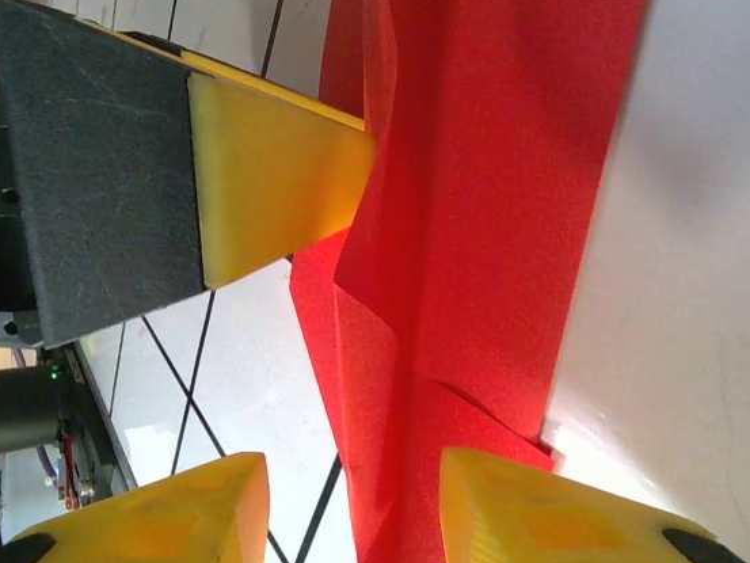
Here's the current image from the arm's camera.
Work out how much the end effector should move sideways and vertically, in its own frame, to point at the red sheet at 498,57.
Go 3.3 cm to the right and 6.4 cm up.

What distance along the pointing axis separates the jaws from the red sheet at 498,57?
5.9 cm or so.

